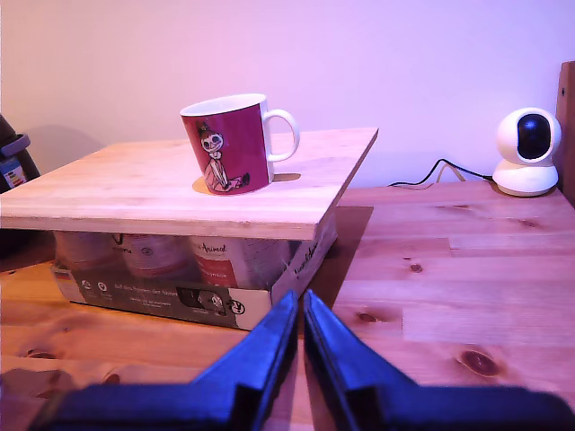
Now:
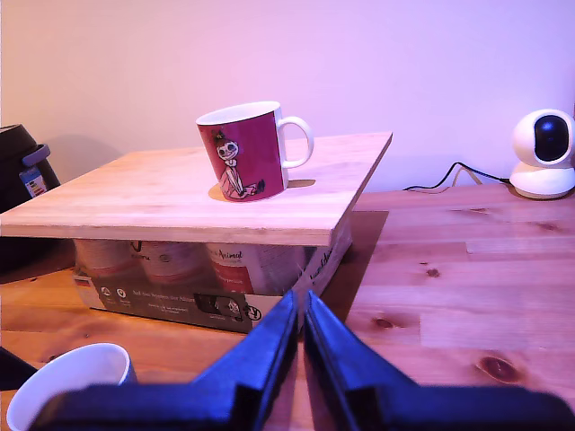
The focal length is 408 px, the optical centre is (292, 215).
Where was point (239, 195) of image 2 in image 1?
[223, 188]
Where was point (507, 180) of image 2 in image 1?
[490, 177]
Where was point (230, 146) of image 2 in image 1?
[214, 138]
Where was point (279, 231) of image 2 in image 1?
[264, 224]
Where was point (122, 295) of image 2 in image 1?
[103, 289]
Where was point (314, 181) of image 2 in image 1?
[299, 175]
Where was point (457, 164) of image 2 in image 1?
[442, 161]
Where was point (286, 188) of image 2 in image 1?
[271, 181]
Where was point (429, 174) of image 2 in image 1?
[413, 171]
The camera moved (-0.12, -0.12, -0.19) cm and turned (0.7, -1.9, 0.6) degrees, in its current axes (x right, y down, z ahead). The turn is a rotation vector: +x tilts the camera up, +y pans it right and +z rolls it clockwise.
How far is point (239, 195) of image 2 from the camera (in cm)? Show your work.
Match in image 1: (223, 188)
Lens distortion: small
Corrected for the turn = (223, 188) rotated by (-0.7, 1.9, -0.6) degrees = (237, 194)
Shift in x = 237 - 239 = -2 px, too small to triangulate
Depth ≈ 40.6 cm
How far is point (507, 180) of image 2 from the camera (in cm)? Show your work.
Match in image 1: (490, 177)
Lens distortion: small
Corrected for the turn = (490, 177) rotated by (-0.7, 1.9, -0.6) degrees = (506, 179)
Shift in x = 506 - 507 = -1 px, too small to triangulate
Depth ≈ 66.2 cm
